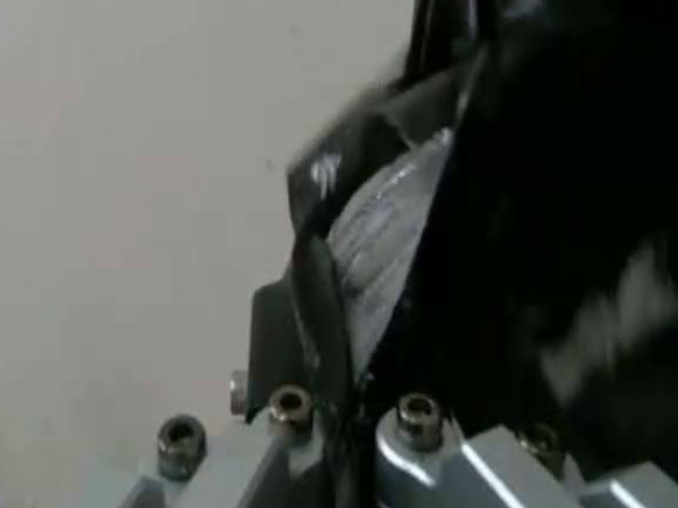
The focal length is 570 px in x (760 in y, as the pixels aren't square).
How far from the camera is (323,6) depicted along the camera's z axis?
295 millimetres

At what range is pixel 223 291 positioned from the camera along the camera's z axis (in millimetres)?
393

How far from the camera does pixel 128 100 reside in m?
0.444

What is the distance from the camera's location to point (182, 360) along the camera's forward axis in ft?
1.499

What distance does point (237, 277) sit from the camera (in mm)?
375

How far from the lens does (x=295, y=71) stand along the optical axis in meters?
0.314

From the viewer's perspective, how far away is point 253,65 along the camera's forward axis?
33.6 centimetres

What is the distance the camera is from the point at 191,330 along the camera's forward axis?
1.437 feet
